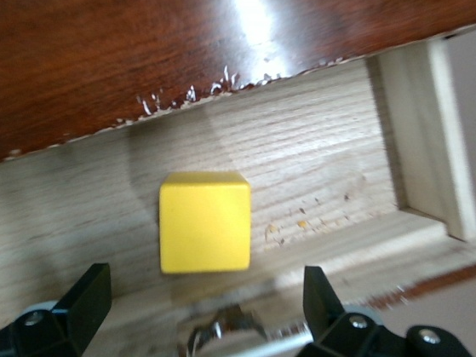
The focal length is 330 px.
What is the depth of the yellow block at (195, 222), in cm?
18.3
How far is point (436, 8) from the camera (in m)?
0.145
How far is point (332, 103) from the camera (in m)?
0.231
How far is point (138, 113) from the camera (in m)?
0.135
